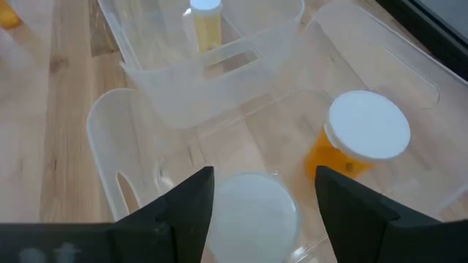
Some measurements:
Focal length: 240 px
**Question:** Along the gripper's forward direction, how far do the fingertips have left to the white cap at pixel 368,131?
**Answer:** 0.031 meters

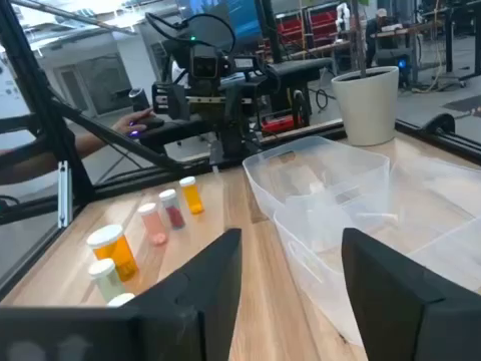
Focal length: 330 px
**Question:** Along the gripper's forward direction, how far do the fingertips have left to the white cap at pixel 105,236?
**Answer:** 0.264 meters

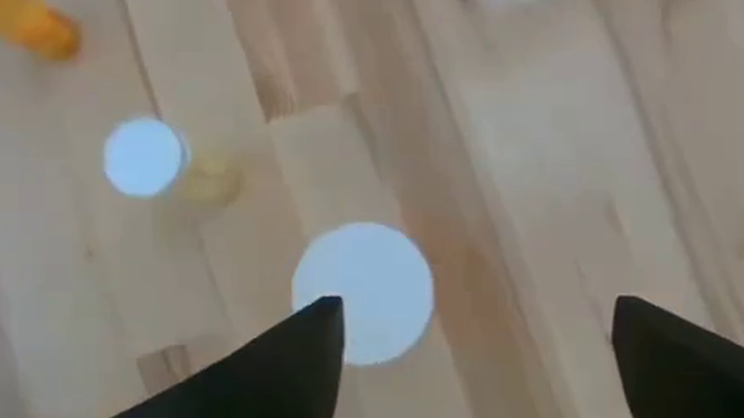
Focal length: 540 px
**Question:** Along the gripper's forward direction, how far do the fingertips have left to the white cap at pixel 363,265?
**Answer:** 0.058 meters

